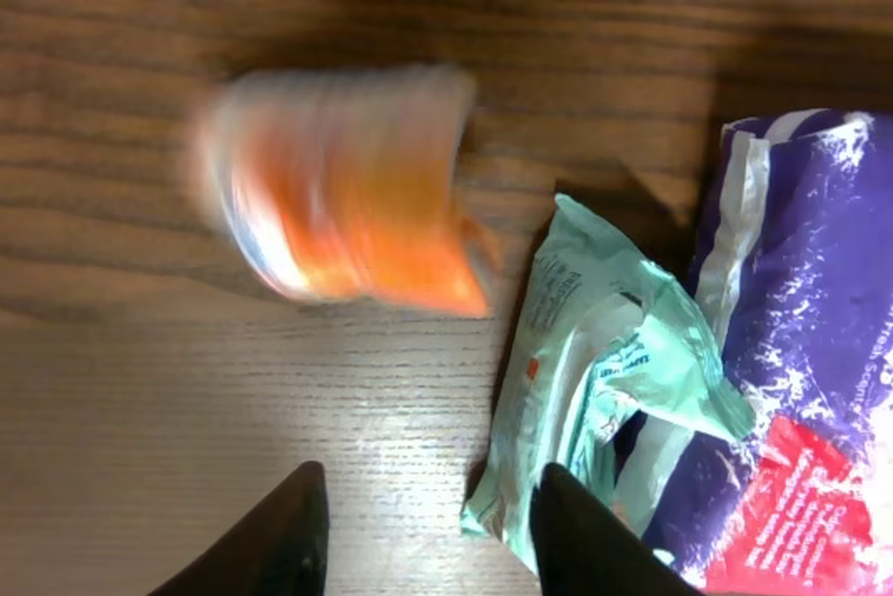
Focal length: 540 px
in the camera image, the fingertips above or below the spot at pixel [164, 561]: Above.
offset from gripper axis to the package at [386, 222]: Left by 0 in, up by 1 in.
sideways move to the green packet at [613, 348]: Right by 2 in.
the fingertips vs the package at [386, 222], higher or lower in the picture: Lower.
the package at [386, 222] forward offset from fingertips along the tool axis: 3 in.
